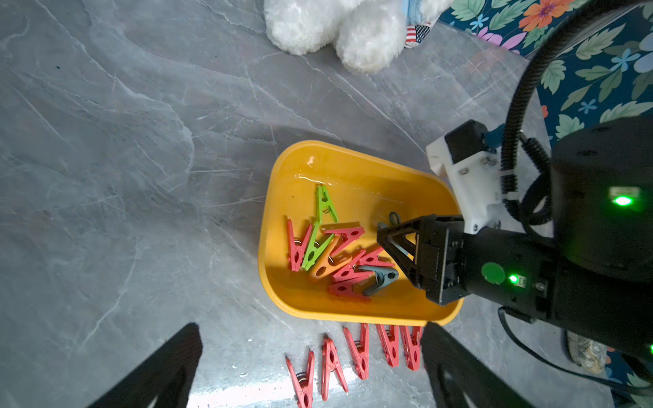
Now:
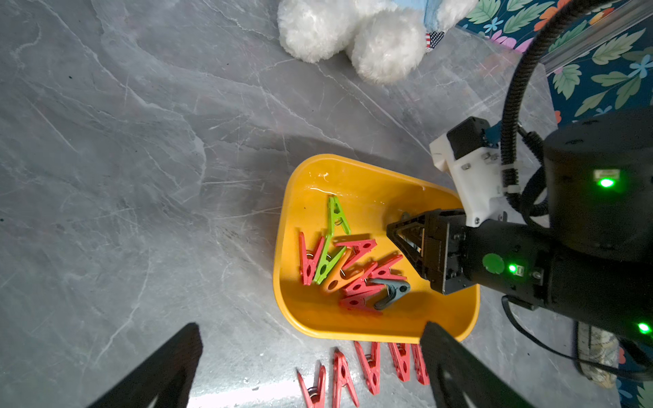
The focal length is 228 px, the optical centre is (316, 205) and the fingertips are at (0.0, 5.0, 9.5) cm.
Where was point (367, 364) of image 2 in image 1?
[356, 350]
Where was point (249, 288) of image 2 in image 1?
[237, 274]
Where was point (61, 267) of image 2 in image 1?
[47, 252]
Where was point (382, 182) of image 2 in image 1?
[370, 170]
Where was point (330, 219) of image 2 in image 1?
[318, 207]
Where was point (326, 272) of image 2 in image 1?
[314, 258]
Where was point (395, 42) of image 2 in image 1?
[376, 30]
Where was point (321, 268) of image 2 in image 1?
[309, 254]
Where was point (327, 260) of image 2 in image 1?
[315, 247]
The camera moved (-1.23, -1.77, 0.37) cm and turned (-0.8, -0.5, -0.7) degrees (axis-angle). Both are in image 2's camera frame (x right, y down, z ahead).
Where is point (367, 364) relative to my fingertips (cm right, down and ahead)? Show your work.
Same point in image 1: (356, 350)
Lens distortion: small, but non-square pixels can throw off triangulation
Estimated depth ≈ 26.2 cm
Right of the camera ≈ 6.0 cm
Down from the camera ≈ 17.2 cm
Offset = (right, down, depth) − fingertips = (6.0, 17.2, 26.2) − (0.0, 5.0, 9.5) = (6.0, 12.2, 16.7) cm
Between the fingers? no
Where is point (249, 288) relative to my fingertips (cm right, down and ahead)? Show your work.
Same point in image 1: (237, 274)
Lens distortion: small, but non-square pixels can throw off triangulation
Estimated depth ≈ 24.8 cm
Right of the camera ≈ -7.2 cm
Down from the camera ≈ 8.4 cm
Offset = (right, down, depth) − fingertips = (-7.2, 8.4, 24.8) − (0.0, 5.0, 9.5) = (-7.2, 3.4, 15.3) cm
Between the fingers? no
